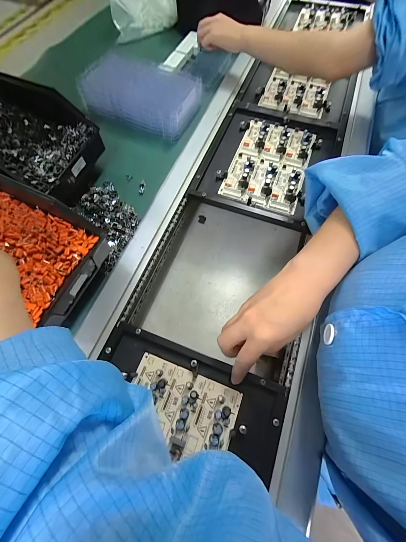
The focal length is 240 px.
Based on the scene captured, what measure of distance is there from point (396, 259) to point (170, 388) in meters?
0.28

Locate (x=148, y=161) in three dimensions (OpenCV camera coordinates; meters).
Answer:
(-0.104, -0.208, 0.448)

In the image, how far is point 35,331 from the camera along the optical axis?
0.521 ft

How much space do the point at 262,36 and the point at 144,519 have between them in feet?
2.20

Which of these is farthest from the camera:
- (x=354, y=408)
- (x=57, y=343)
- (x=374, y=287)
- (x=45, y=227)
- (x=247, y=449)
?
(x=45, y=227)

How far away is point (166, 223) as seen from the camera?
399 mm

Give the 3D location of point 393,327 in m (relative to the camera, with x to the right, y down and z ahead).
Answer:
(0.143, 0.043, 0.177)

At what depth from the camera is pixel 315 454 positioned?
0.27m

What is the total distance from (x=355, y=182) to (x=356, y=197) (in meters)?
0.03

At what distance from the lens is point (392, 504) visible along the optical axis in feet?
0.46

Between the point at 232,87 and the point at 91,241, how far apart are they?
543 mm

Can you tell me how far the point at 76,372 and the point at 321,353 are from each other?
0.715ft

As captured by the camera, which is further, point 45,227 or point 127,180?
point 127,180

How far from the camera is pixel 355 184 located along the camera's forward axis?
0.27 meters

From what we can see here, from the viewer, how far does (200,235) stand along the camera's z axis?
512 millimetres

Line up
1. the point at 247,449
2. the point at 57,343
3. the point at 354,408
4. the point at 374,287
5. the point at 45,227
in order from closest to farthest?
the point at 57,343 → the point at 354,408 → the point at 374,287 → the point at 247,449 → the point at 45,227

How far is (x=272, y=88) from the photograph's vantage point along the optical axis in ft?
1.78

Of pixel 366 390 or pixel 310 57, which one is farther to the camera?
pixel 310 57

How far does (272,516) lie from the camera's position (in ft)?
0.39

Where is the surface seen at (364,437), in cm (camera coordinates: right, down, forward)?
(12.0, 12.4, 17.6)

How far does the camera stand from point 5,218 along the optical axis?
12.29 inches

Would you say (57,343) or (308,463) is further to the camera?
(308,463)

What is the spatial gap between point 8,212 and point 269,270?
431 mm
